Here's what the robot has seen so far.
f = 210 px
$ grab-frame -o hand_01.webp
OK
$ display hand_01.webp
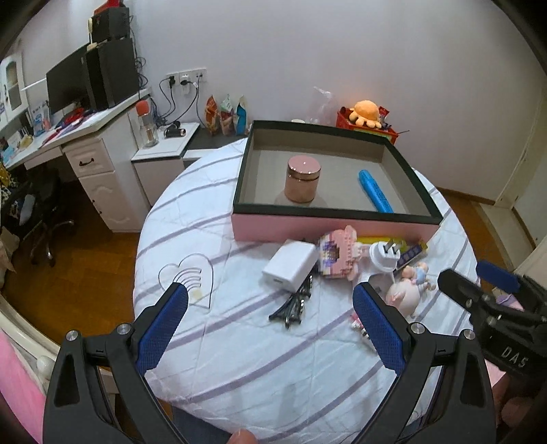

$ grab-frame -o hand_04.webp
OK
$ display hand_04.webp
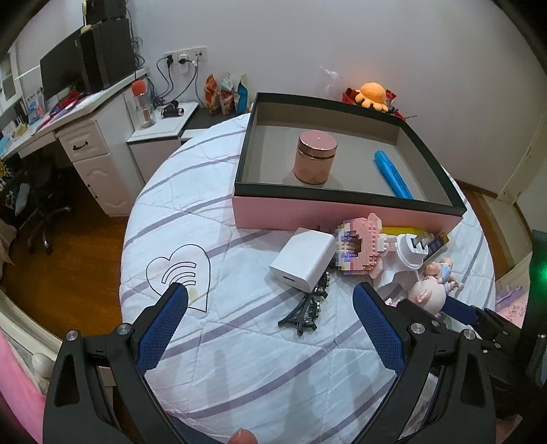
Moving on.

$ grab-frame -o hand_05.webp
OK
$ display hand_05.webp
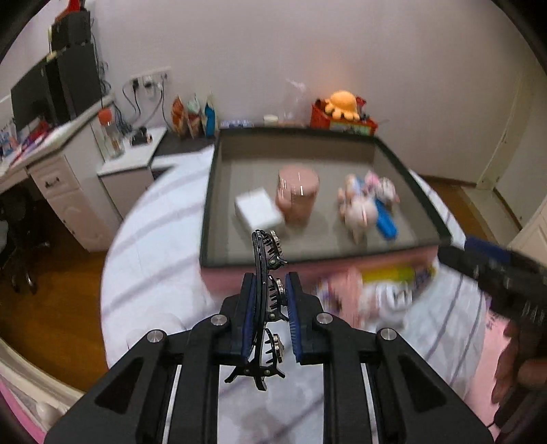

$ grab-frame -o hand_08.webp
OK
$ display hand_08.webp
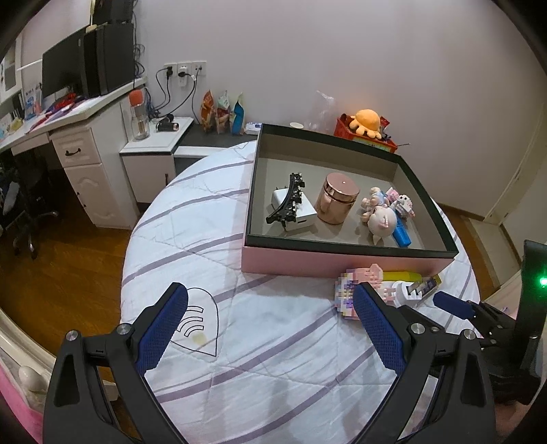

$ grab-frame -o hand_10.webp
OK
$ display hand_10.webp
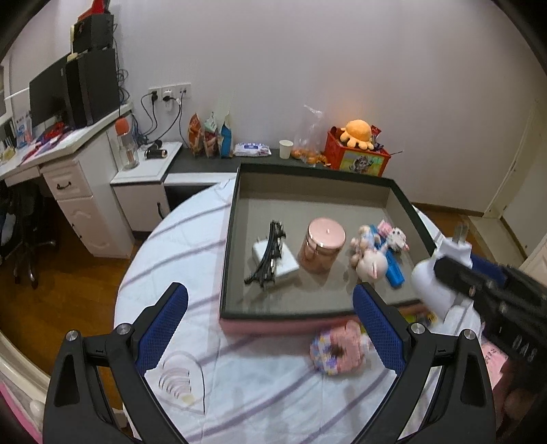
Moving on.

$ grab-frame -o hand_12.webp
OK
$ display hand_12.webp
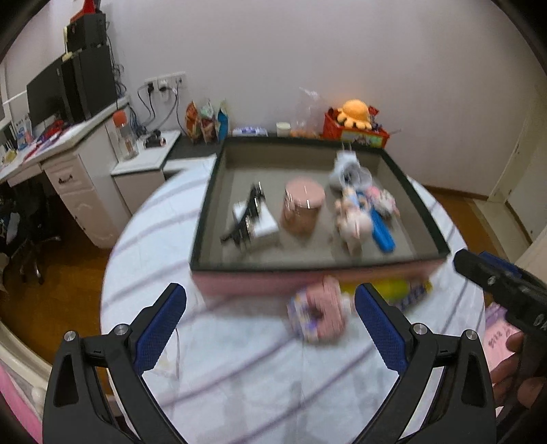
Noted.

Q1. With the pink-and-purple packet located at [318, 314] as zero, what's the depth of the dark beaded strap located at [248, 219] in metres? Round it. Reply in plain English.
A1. 0.05 m, approximately.

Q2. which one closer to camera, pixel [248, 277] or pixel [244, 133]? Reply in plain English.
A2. Looks like pixel [248, 277].

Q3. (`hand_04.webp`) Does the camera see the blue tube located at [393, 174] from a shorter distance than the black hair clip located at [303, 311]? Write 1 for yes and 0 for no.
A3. 0

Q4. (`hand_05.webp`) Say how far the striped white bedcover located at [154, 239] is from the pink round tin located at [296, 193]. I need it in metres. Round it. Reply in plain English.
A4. ~0.17 m

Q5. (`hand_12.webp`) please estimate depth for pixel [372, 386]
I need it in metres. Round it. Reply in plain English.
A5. It's 0.14 m away.

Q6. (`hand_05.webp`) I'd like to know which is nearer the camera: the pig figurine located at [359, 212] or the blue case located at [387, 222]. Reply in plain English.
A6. The pig figurine.

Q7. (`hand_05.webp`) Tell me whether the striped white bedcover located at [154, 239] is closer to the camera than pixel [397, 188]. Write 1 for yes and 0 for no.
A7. 1

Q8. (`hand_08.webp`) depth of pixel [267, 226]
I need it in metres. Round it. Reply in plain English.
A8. It's roughly 0.25 m from the lens.

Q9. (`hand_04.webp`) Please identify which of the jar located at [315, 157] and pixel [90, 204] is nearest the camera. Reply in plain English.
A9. Looks like the jar located at [315, 157].

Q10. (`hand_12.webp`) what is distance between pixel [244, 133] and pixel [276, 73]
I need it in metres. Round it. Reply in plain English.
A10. 0.38 m or so.

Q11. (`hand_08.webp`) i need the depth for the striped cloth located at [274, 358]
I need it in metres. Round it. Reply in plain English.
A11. 0.16 m from the camera.

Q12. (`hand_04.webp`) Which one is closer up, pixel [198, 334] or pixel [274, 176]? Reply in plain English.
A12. Pixel [198, 334] is nearer the lens.

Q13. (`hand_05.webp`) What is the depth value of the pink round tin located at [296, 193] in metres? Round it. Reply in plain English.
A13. I'd say 0.21 m.

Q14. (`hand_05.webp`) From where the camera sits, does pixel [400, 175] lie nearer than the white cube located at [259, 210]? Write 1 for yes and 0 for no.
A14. 0

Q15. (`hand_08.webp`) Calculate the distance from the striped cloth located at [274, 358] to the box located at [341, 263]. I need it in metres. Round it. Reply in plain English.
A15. ~0.11 m

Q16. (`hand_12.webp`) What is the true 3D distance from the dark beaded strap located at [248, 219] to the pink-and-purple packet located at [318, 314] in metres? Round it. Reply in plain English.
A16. Around 0.12 m.

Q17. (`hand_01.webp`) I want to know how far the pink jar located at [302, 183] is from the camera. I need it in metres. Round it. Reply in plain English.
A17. Somewhere near 0.27 m.

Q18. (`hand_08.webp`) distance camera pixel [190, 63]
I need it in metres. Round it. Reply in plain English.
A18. It's about 0.82 m away.

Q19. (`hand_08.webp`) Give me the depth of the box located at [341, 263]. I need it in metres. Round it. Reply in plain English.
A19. The depth is 0.20 m.

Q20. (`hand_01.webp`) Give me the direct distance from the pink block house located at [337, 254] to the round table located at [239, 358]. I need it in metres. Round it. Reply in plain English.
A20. Best guess: 0.15 m.

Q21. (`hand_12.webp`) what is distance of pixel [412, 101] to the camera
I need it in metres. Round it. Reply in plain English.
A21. Looks like 0.95 m.

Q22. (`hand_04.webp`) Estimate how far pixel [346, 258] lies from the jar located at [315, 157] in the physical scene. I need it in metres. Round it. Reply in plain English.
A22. The distance is about 0.11 m.

